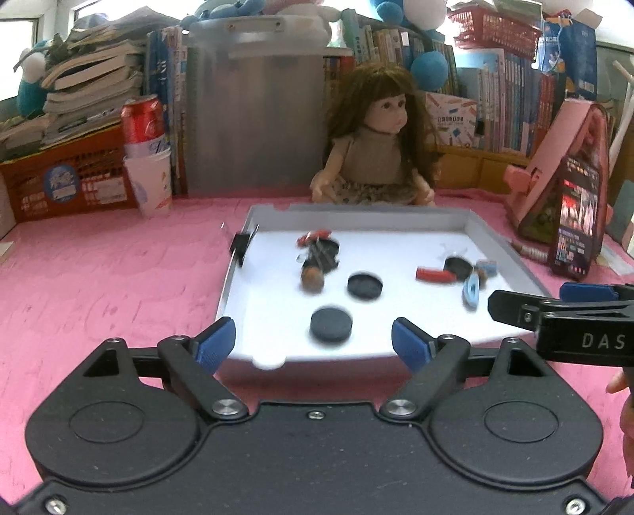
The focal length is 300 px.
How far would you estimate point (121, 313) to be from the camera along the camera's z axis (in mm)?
235

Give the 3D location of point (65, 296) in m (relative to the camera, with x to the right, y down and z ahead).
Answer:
(-0.282, 0.053, 0.242)

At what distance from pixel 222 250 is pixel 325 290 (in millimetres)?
137

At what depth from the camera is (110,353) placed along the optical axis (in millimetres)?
78

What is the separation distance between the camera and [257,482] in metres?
0.04

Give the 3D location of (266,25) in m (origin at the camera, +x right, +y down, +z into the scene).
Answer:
(-0.081, -0.365, 0.376)

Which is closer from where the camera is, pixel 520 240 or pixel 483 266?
pixel 483 266

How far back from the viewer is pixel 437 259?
13.03 inches

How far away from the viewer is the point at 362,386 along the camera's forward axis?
18.9cm

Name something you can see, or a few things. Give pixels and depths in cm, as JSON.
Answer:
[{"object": "black disc", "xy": [331, 324], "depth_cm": 22.6}]

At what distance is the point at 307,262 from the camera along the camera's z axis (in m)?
0.29

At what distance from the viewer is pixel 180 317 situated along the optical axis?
0.784 ft

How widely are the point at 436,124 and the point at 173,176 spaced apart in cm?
47.2

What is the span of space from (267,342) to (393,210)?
243mm

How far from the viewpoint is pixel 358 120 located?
1.262 feet

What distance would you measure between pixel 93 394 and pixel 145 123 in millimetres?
394

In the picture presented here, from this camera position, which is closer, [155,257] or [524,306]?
[524,306]
